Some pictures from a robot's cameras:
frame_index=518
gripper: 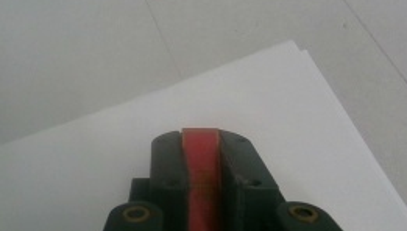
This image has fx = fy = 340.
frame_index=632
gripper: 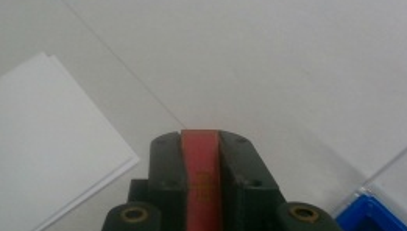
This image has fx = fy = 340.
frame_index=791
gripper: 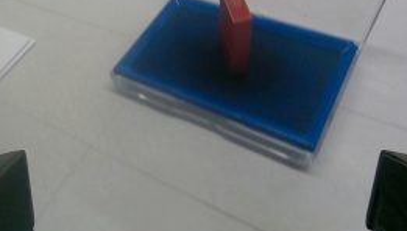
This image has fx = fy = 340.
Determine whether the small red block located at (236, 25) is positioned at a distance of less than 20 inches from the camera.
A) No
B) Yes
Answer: B
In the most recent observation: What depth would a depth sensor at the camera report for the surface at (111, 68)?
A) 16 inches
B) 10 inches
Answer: B
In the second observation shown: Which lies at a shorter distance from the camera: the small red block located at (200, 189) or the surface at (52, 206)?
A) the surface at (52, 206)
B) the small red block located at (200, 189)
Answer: B
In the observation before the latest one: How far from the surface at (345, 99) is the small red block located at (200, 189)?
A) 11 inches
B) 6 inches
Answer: B
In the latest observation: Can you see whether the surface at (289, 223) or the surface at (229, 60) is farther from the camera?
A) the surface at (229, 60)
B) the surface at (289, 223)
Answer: A
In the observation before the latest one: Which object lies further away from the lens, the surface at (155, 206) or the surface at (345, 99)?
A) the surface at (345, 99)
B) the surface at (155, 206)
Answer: A
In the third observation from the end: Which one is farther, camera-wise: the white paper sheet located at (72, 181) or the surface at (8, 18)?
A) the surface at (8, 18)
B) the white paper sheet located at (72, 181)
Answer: A
